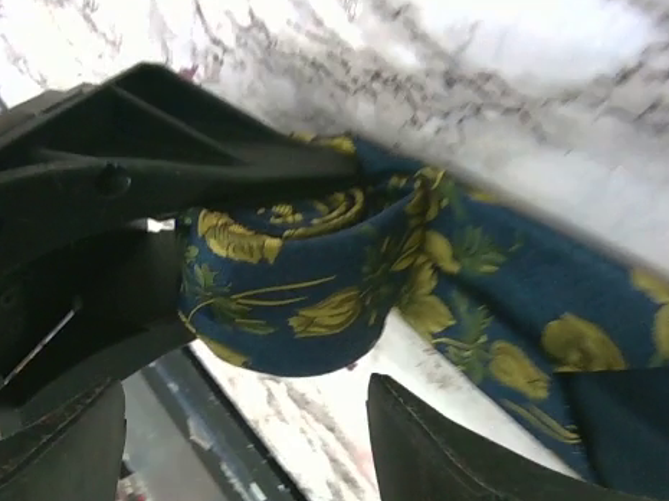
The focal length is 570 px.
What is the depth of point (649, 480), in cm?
13.8
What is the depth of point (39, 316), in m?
0.169
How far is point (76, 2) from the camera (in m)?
0.337
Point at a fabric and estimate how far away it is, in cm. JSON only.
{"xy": [291, 287], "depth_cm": 14.6}
